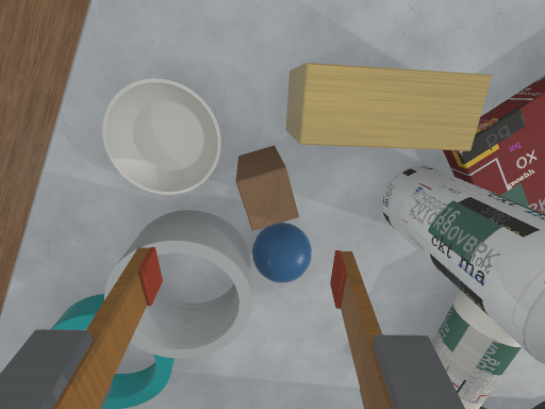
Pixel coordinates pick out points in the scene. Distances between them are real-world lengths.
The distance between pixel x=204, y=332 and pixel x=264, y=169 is 5.3 inches.
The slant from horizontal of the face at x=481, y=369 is 24°.
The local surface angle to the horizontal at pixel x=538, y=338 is 45°.
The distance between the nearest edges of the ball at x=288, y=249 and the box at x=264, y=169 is 0.9 inches.
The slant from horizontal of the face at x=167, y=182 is 53°.
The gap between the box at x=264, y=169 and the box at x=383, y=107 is 0.5 inches.
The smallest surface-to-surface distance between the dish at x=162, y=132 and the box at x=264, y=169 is 0.5 inches.
